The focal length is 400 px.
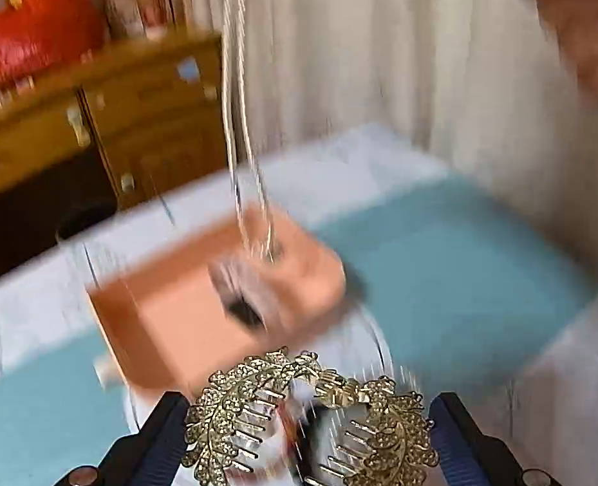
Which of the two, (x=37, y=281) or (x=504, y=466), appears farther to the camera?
(x=37, y=281)

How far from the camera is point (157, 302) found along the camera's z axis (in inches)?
13.00

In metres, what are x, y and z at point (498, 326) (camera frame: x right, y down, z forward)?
(0.167, 0.065, 0.296)

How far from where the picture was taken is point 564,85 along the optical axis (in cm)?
29.7

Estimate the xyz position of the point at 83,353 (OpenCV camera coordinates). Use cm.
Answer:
(-18.7, 9.0, 29.6)

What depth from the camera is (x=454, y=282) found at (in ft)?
1.092

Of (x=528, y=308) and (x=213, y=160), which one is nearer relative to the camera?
(x=528, y=308)

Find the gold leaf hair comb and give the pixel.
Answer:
(314,447)

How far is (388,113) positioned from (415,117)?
50 millimetres

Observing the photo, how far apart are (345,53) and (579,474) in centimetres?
63.2

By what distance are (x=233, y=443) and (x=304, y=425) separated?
0.491 feet

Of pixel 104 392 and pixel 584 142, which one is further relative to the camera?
pixel 584 142

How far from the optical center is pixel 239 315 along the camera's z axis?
1.012ft

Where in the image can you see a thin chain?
[243,118]

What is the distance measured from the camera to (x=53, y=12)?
69.1cm

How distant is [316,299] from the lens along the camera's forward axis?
1.063 ft

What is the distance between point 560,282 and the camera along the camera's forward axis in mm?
327

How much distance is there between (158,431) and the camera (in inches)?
3.44

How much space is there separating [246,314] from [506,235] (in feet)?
0.911
